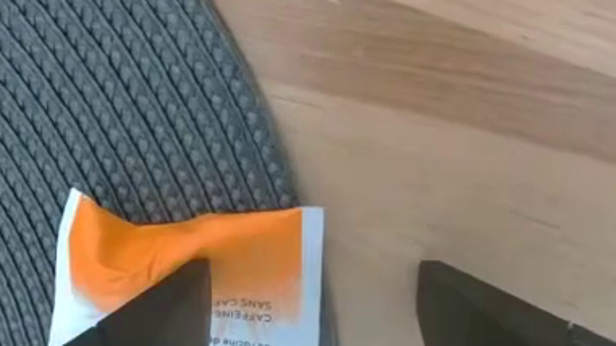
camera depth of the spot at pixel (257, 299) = 10.9 cm.
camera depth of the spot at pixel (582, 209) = 9.8 cm.
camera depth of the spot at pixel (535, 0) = 9.2 cm.
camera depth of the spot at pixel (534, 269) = 10.2 cm.
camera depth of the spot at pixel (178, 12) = 10.1 cm.
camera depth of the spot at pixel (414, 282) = 10.8 cm.
